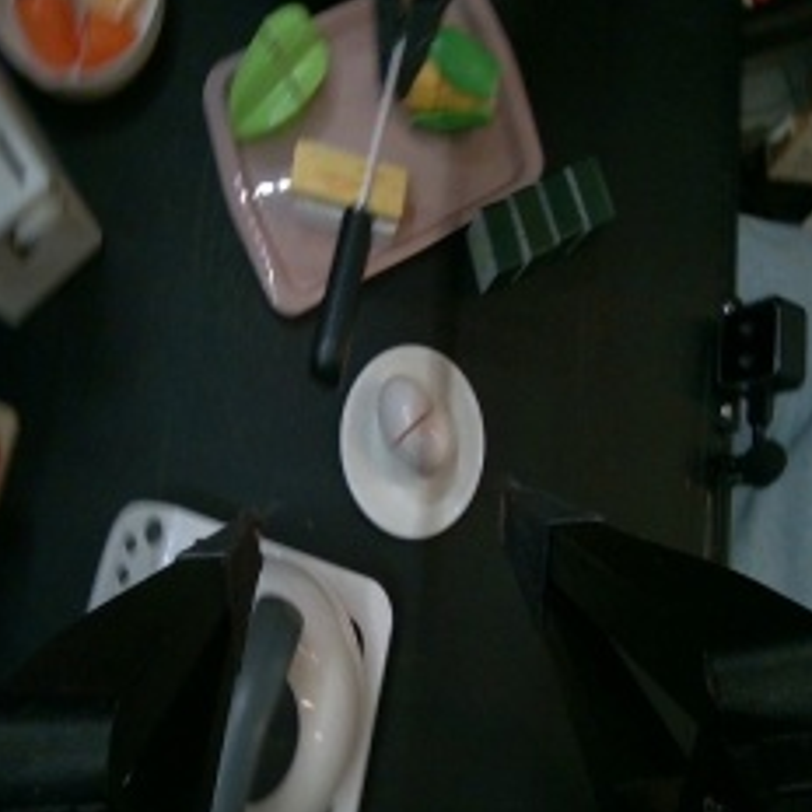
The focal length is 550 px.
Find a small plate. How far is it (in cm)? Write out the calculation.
Position in the image: (404, 505)
Opposite edges: (341, 442), (481, 442)
Span in the image = 481 - 341 = 140 px
Real span ≈ 10.9 cm
Distance from the camera = focal length × real span / span in the image = 550 × 10.9 / 140 = 42.8 cm
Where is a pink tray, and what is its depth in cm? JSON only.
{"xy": [449, 176], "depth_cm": 45.8}
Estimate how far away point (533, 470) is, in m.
0.44
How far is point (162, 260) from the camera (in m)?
0.45
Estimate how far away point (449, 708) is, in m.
0.42
